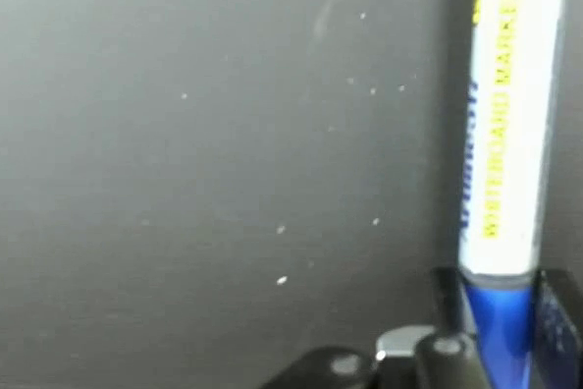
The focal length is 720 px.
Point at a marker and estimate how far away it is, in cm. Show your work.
Location: (502, 137)
Opposite edges: (466, 135), (548, 142)
Apparent size = √((548 − 466)² + (142 − 135)²) = 82 px
True size ≈ 1.7 cm
Depth = focal length × true size ÷ apparent size = 720 × 1.7 ÷ 82 = 14.9 cm
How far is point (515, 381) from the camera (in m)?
0.172
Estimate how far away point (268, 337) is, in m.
0.188
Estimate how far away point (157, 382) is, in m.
0.191
